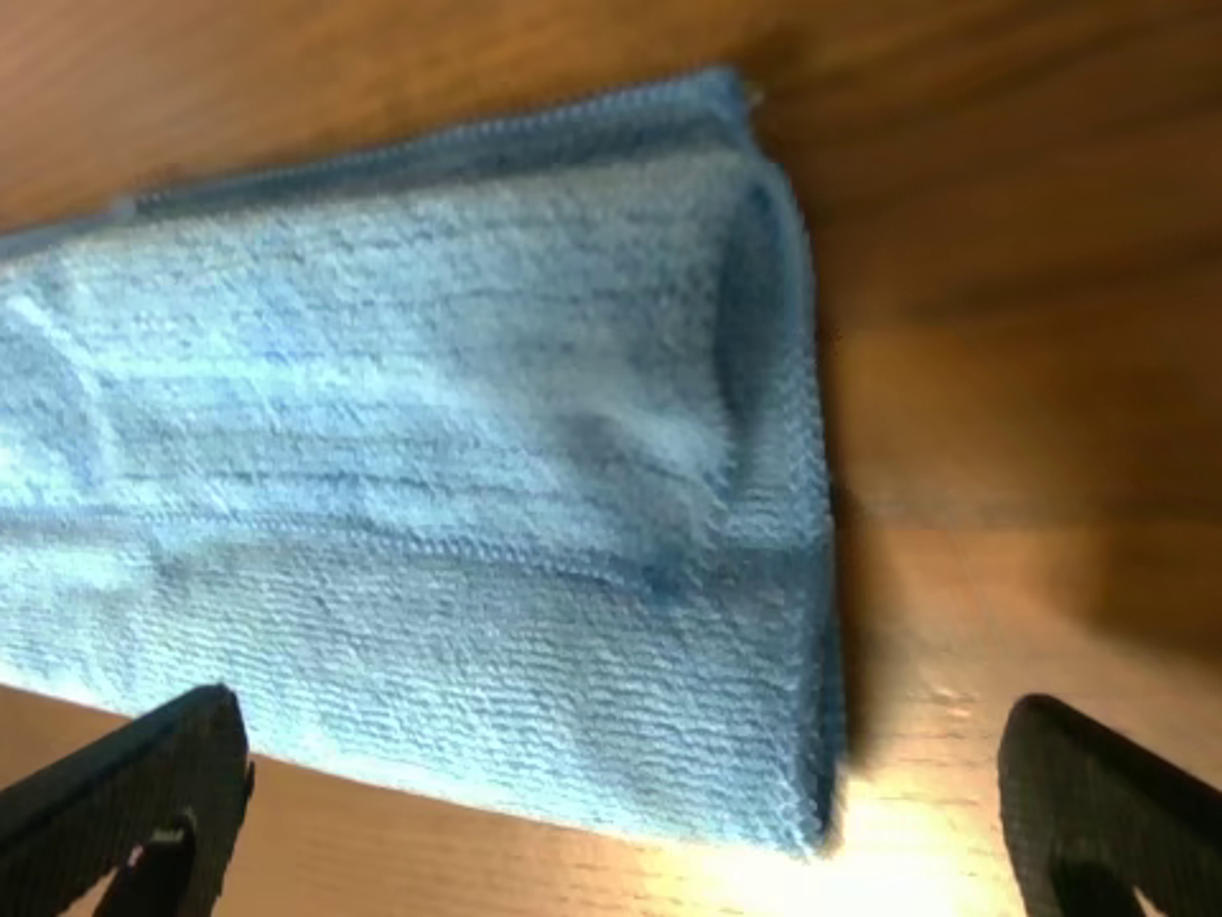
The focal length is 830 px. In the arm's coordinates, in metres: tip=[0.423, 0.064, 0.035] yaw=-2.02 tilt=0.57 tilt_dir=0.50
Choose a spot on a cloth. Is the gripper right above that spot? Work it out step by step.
Cloth: at (329, 434)
Where the gripper would land: (694, 684)
Offset right in the image ~ -0.070 m
Offset up in the image ~ 0.033 m
Image right, in the arm's axes = (cos(yaw), sin(yaw)) = (cos(-2.02), sin(-2.02)) = (-0.434, -0.901)
Image up, in the arm's axes = (-sin(yaw), cos(yaw)) = (0.901, -0.434)
Move = offset right * image right + offset up * image up = -0.070 * (-0.434, -0.901) + 0.033 * (0.901, -0.434) = (0.060, 0.049) m
Goal = tip + move = (0.423, 0.064) + (0.060, 0.049) = (0.483, 0.113) m
Length of the move = sqrt(0.060**2 + 0.049**2) = 0.077 m
Lined up (within 0.02 m)? 0.077 >= 0.02, so no
